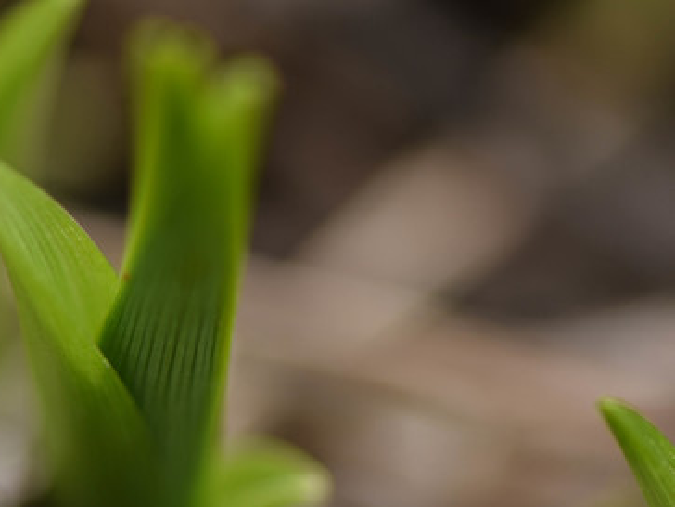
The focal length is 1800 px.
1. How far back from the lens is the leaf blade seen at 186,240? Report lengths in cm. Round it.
19
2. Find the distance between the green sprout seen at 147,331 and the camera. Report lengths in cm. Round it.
20
